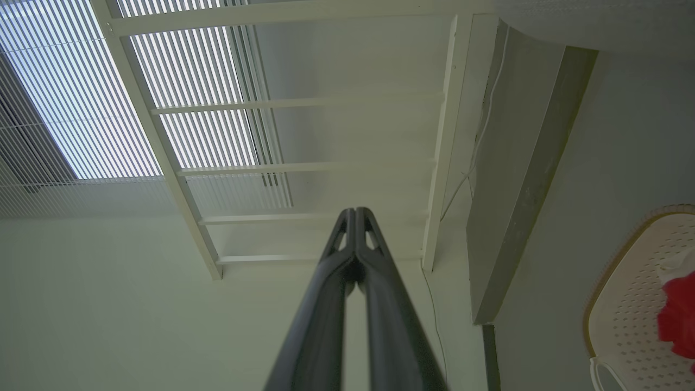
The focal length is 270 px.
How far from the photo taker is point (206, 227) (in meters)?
1.017

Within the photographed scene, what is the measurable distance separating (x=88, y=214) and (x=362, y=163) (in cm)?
143.3

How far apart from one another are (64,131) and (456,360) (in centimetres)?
182.2

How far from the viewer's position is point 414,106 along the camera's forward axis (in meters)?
0.934

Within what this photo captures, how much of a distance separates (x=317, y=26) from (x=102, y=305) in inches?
55.41

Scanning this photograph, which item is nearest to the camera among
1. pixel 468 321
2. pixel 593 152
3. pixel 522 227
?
pixel 593 152

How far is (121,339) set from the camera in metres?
1.031

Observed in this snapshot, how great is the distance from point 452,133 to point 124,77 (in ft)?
2.963

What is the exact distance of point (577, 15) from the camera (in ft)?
0.656

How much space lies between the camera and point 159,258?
1.149 metres

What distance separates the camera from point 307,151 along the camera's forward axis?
3.407 ft

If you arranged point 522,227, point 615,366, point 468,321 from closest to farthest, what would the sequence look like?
point 615,366, point 522,227, point 468,321

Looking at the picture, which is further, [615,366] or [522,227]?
[522,227]

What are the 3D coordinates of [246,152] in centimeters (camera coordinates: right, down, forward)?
(-37.0, -15.1, 96.8)

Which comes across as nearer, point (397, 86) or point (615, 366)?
point (615, 366)

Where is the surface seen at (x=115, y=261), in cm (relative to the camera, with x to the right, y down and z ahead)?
(-104.4, 30.6, 115.8)

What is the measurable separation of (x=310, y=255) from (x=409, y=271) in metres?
0.389

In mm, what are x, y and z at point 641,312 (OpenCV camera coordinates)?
(442, 179, 374)

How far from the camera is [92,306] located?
1089 millimetres

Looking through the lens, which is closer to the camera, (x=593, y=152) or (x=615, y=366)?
(x=615, y=366)

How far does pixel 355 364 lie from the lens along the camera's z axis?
962 millimetres

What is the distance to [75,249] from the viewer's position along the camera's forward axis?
119.1 centimetres

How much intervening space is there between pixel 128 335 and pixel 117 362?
0.106 meters
